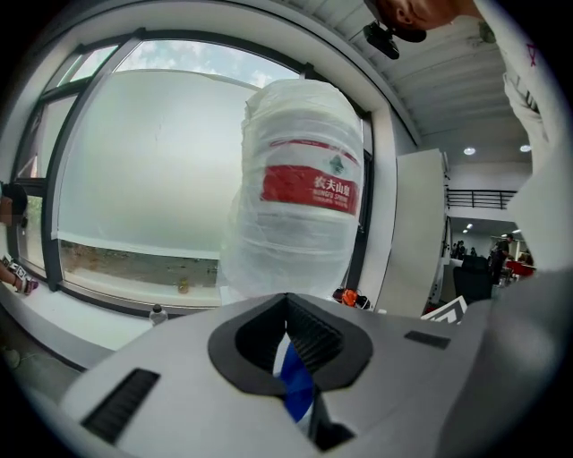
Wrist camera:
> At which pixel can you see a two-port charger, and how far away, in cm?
I'd need a view that shows the two-port charger, and this one doesn't.
> Give me the range from the camera to point 264,150. I need it in cm.
It's about 19.2 cm away.
> I need to know if the bottle at 300,215 is closer than 8 cm to the camera.
nope
